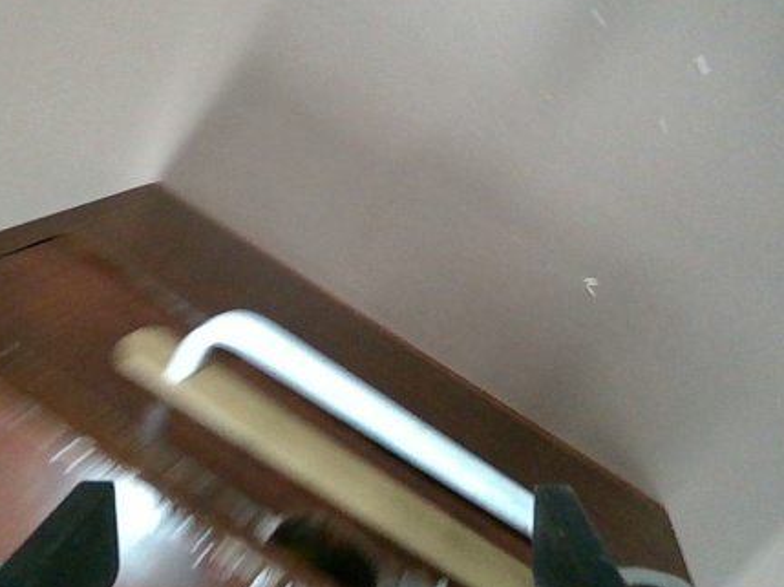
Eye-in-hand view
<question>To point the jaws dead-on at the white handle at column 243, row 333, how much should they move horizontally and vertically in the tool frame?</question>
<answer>left 33 mm, up 28 mm</answer>
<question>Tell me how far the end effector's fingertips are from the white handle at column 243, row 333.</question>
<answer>93 mm</answer>
